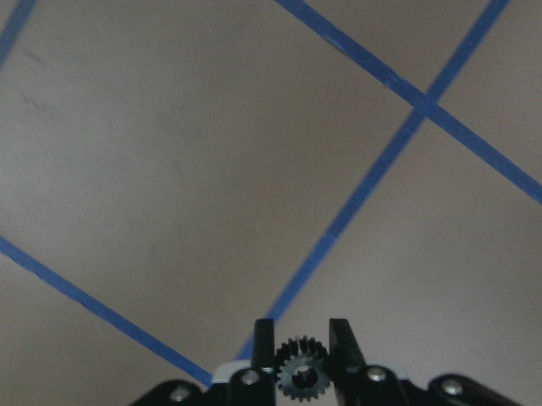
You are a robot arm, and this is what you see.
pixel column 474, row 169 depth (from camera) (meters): 0.250
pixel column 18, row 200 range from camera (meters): 0.265
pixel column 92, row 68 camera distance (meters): 0.247
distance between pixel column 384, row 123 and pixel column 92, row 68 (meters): 0.187
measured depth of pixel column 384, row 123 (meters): 0.247
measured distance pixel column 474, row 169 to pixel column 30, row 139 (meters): 0.288
